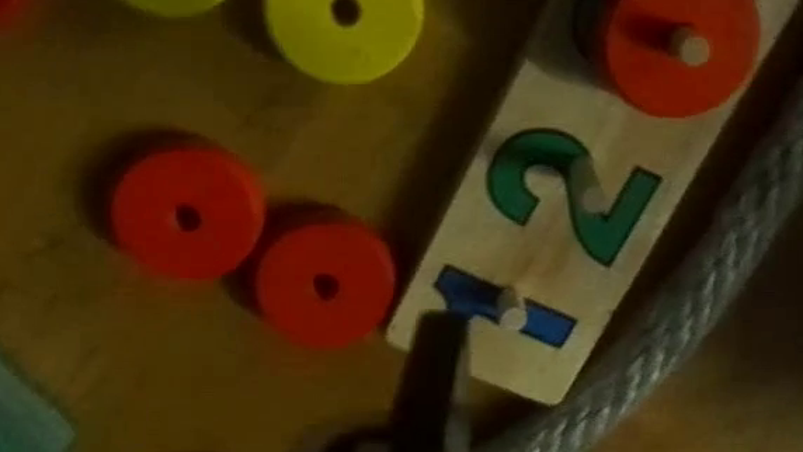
Do you know how wide the loose red discs @ (186, 185) is? (Unit: centimeters) Tell me briefly. I'd put it at 3.6 centimetres.
Measure the loose red discs @ (186, 185) to the wooden board @ (572, 103), straight line. (Unit: centimeters) Tell me briefly. Somewhere around 9.7 centimetres.
How far from the camera would you say the loose red discs @ (186, 185) is? (Unit: centimeters) Tell me briefly. Close to 25.4 centimetres.
